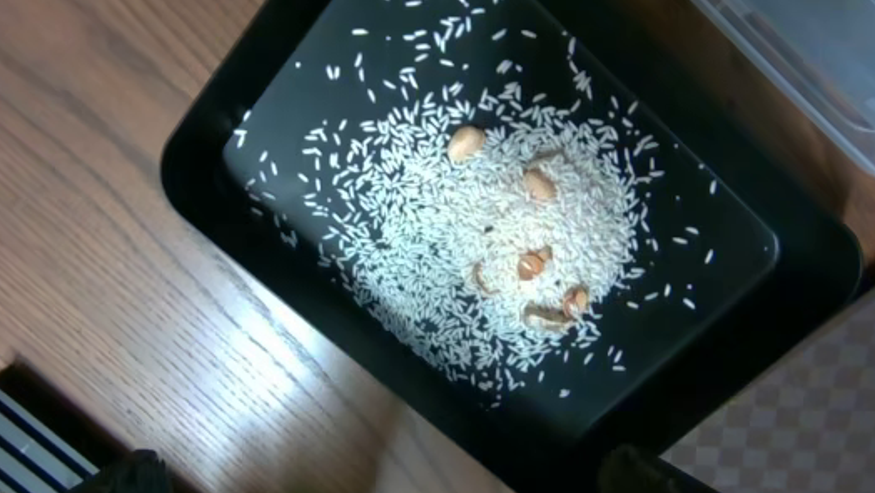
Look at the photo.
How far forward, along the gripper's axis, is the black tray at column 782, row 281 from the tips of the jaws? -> 6.5 inches
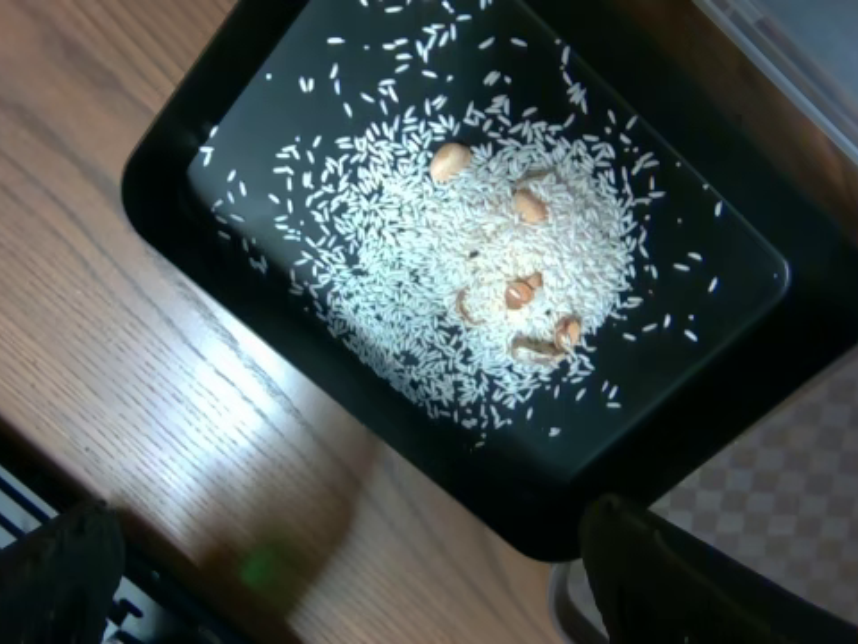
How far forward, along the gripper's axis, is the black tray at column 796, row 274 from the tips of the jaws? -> 6.7 inches
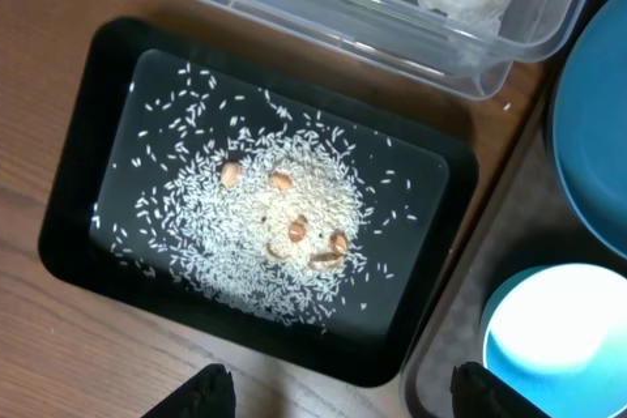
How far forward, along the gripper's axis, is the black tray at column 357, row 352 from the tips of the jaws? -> 7.6 inches
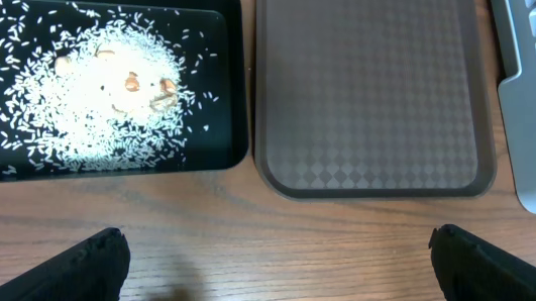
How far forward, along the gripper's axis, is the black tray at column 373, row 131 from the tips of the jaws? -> 10.5 inches
